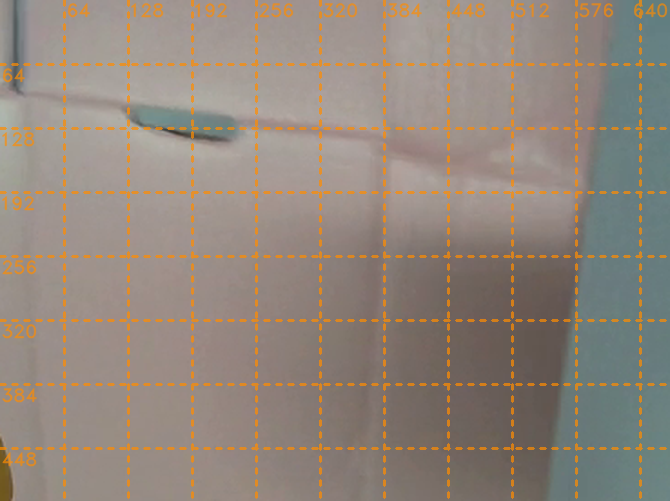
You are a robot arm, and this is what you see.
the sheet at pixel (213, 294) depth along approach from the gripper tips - 6.5 centimetres.
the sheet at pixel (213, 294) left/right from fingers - 3.5 centimetres to the left.
